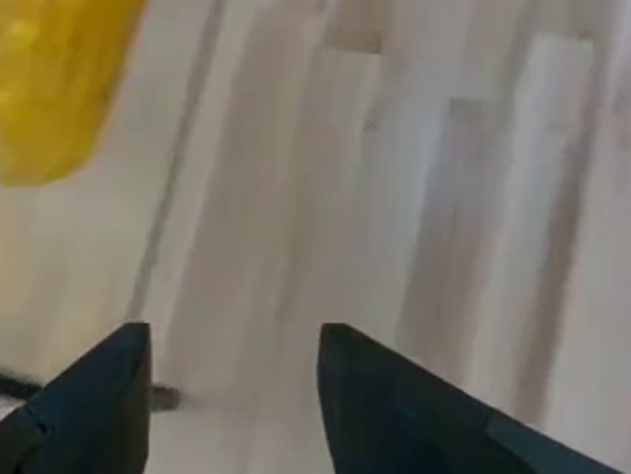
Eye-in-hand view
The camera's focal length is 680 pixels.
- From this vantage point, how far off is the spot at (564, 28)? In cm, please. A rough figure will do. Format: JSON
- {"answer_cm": 46}
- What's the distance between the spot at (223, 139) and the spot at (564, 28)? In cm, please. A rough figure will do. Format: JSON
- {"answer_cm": 22}
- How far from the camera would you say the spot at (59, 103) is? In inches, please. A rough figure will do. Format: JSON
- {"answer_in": 7}
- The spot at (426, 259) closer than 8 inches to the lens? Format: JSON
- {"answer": false}
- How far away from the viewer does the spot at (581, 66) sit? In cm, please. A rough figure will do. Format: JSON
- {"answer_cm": 45}
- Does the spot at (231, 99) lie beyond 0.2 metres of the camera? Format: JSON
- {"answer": true}
